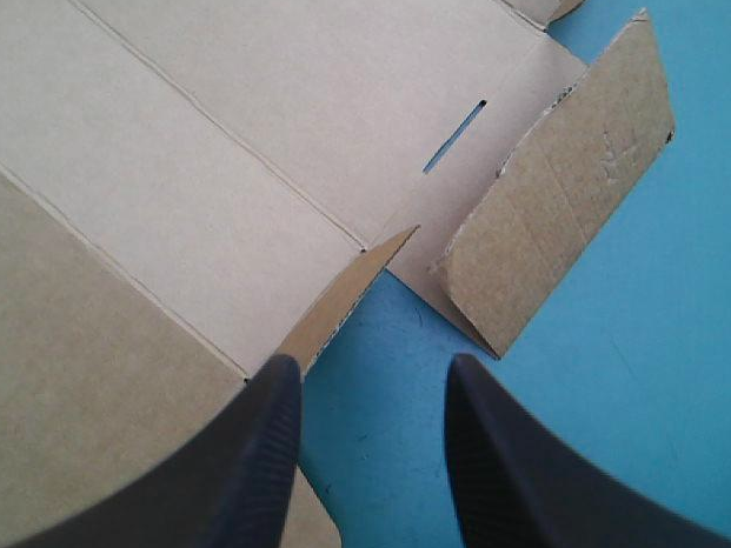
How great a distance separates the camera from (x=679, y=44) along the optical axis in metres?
0.368

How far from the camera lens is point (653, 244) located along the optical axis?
356 mm

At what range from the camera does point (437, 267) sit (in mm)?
276

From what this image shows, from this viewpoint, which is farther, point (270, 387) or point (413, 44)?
point (413, 44)

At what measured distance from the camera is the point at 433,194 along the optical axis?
0.350 meters

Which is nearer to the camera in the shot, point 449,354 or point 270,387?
point 270,387

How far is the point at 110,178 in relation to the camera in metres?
0.338

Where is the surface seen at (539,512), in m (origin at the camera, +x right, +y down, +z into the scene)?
(0.020, 0.027, 0.069)

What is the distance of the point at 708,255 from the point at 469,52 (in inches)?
7.57

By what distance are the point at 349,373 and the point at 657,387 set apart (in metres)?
0.181

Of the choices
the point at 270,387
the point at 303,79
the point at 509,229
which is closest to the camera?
the point at 270,387

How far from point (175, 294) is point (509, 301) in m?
0.187

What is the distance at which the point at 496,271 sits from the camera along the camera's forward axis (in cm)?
30.3

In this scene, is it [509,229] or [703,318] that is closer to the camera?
[509,229]

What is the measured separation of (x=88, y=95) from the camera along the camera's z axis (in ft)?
1.121

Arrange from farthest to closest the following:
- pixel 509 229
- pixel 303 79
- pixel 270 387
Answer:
pixel 303 79
pixel 509 229
pixel 270 387

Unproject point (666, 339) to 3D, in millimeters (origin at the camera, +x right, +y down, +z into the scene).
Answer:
(179, 38, 351)

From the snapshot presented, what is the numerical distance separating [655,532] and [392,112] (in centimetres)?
31.6

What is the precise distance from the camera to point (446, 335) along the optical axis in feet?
1.127

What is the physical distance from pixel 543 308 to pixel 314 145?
168 mm

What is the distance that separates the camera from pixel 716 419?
34.9 centimetres

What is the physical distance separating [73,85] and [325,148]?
0.502 ft

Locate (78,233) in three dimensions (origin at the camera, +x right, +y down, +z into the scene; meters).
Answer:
(-0.164, -0.023, 0.333)
